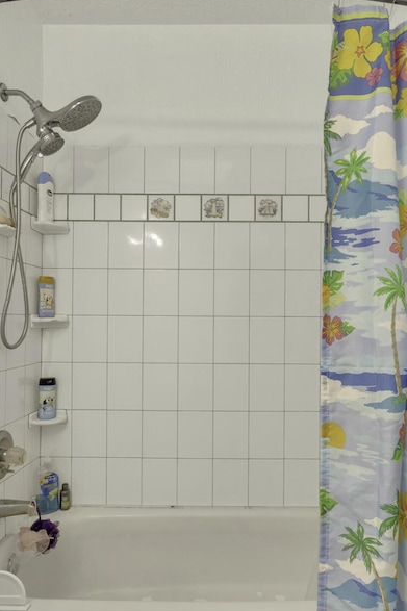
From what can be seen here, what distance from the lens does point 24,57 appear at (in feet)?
7.07

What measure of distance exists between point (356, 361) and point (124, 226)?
134cm

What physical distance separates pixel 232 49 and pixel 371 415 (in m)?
1.69

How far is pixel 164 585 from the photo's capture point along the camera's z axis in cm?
213

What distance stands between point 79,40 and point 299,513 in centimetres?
208

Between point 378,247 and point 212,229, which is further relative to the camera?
point 212,229

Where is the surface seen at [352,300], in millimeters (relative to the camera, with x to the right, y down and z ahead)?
(326, -11, 1218)

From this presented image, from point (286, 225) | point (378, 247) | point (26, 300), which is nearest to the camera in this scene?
point (378, 247)

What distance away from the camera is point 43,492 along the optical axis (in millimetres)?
2183

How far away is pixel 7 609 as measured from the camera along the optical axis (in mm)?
1459

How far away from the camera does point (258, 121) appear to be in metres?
2.29

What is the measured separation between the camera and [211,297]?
2274 mm

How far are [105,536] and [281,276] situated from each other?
122 centimetres

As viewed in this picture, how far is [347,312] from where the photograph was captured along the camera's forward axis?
1.22 metres

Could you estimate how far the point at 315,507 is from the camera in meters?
2.21

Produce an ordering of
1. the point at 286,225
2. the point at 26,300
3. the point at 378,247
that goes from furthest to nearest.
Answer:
the point at 286,225 > the point at 26,300 > the point at 378,247

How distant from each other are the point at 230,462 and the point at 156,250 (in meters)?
0.90

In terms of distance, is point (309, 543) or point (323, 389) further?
point (309, 543)

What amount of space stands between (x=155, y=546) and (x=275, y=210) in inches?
54.9

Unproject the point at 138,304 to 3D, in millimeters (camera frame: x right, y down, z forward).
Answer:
(-258, -3, 2294)

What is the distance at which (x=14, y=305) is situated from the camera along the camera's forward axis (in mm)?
2017

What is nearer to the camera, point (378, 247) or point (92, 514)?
point (378, 247)

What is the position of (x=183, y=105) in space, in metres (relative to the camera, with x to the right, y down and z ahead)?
(-0.08, -0.81, 2.31)
